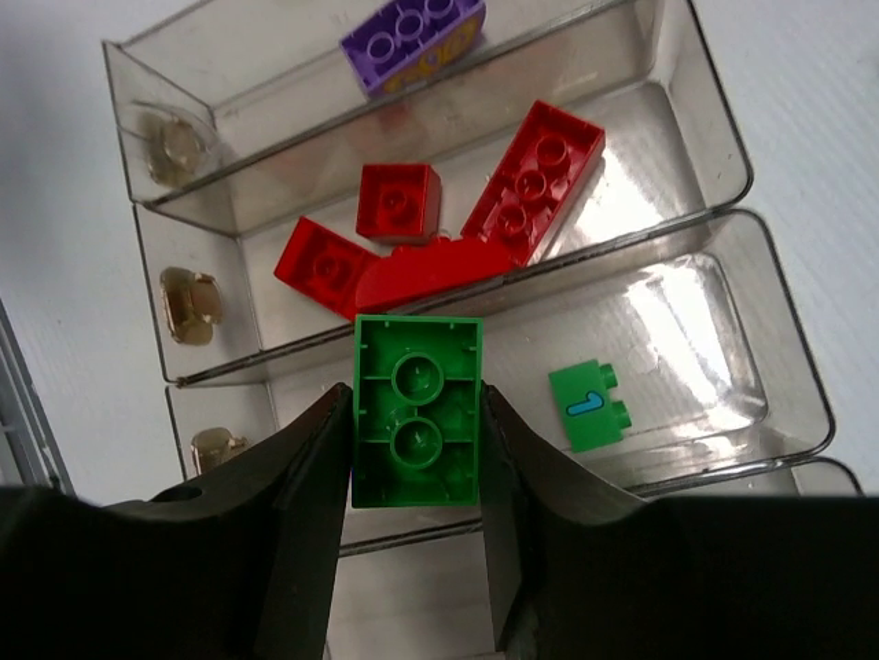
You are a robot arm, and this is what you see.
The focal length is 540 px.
Question: From the camera's view, which side of the purple lego @ (409, 37) faces away from the small dark green lego @ (594, 420), left or right, so a sideways reach there won't hit the small dark green lego @ (594, 420)?
Answer: left

Question: If the wrist camera were remounted upside down, on which side of the small dark green lego @ (594, 420) would the gripper show up in its photos, left or right?
Answer: right

Question: Which of the purple lego @ (409, 37) or the small dark green lego @ (594, 420) would a wiper moving upward from the image's bottom border reach sooner?
Answer: the small dark green lego

